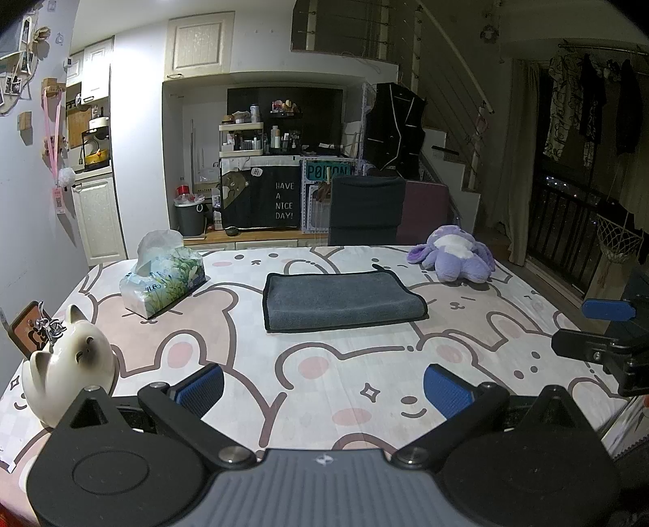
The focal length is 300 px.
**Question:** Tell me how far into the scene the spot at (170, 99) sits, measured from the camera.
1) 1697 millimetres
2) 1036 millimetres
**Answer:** 1

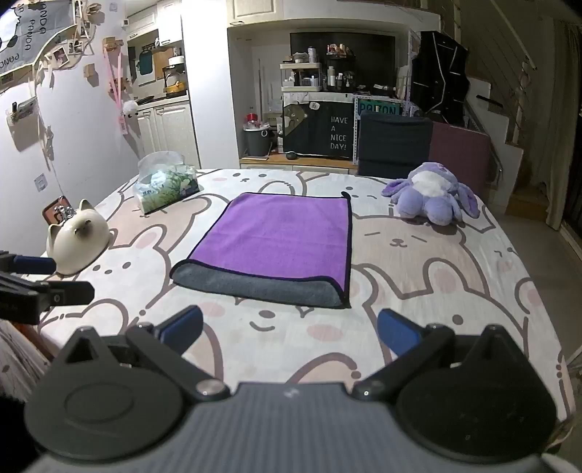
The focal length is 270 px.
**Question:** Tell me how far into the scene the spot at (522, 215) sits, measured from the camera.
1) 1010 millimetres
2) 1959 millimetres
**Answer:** 2

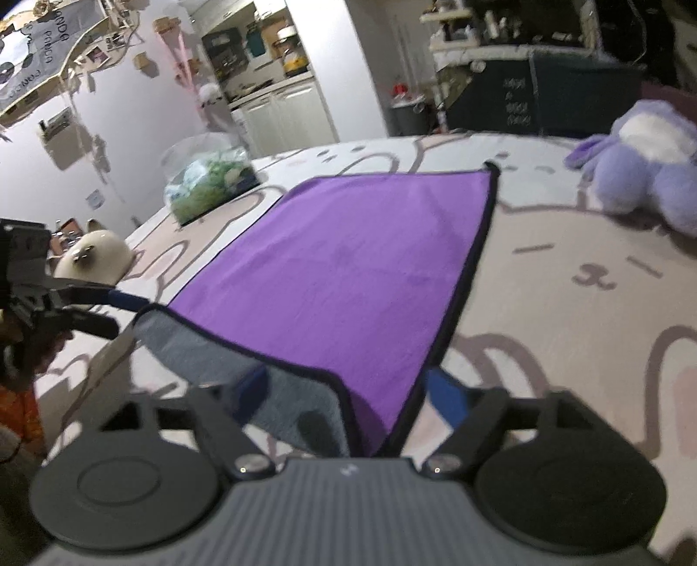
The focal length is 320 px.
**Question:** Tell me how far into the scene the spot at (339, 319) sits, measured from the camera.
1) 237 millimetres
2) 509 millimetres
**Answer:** 1

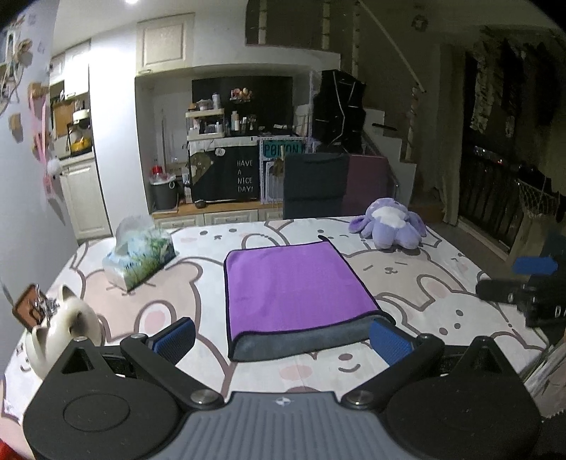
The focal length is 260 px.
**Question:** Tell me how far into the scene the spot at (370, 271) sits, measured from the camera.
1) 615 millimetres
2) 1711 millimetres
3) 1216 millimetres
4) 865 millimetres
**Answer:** 1

